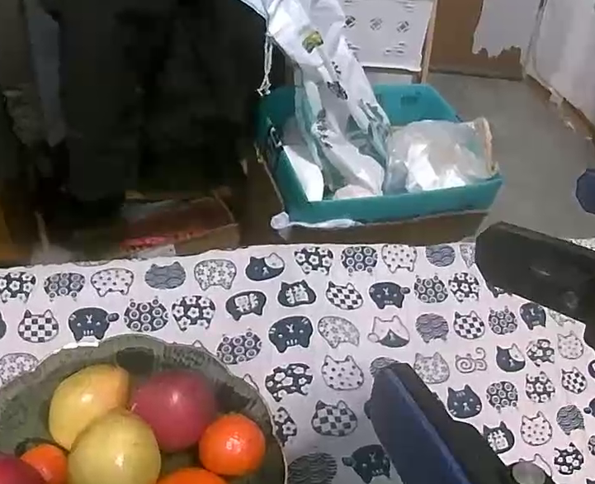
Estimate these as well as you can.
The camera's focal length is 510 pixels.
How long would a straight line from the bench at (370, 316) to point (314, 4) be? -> About 17.5 in.
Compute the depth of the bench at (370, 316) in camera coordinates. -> About 19.8 in.
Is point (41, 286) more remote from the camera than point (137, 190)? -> No.
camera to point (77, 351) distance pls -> About 15.3 in.
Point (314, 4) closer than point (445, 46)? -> Yes.
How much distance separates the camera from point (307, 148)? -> About 30.0 in.
